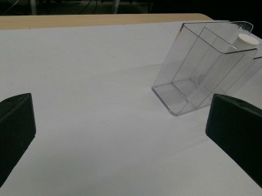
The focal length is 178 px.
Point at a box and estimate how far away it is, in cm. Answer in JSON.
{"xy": [209, 67], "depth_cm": 18.5}
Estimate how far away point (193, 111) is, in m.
0.254
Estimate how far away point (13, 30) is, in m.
0.309
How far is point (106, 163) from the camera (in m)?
0.180
